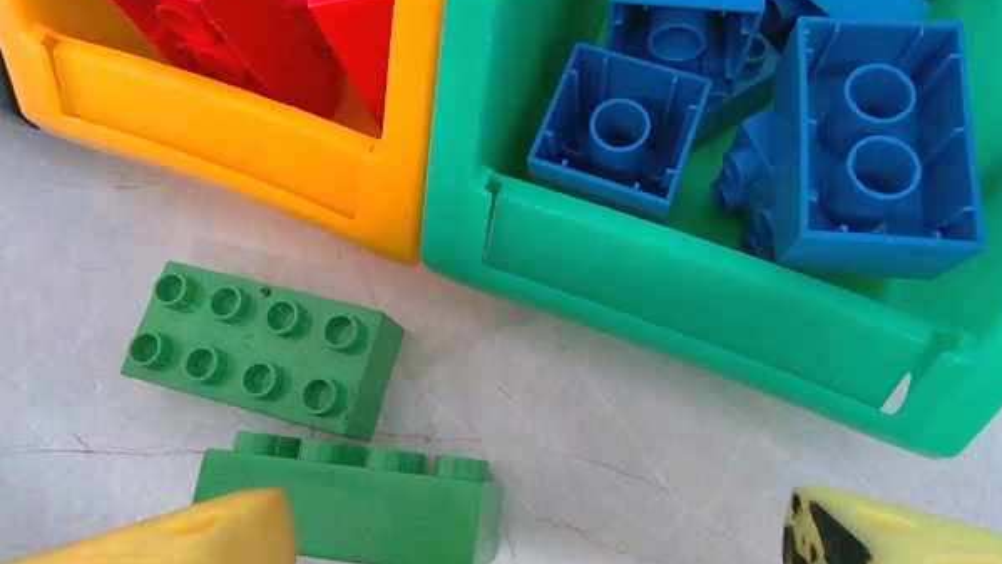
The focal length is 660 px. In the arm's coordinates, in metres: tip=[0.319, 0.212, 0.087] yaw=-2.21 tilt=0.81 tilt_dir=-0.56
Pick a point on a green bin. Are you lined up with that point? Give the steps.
Green bin: pixel (669, 248)
Spot straight below the gripper: (563, 518)
Error right in the image ≈ 0.025 m
Error up in the image ≈ 0.051 m
Image right, in the arm's axes = (cos(yaw), sin(yaw)) = (cos(-2.21), sin(-2.21)) = (-0.597, -0.803)
Image up, in the arm's axes = (-sin(yaw), cos(yaw)) = (0.803, -0.597)
Move = error right × image right + error up × image up = 0.025 × (-0.597, -0.803) + 0.051 × (0.803, -0.597) = (0.026, -0.051) m
Goal = tip + move = (0.319, 0.212) + (0.026, -0.051) = (0.345, 0.161) m
Distance to move = √(0.026² + (-0.051)²) = 0.057 m
Lined up (within 0.02 m)? 0.057 ≥ 0.02, so no
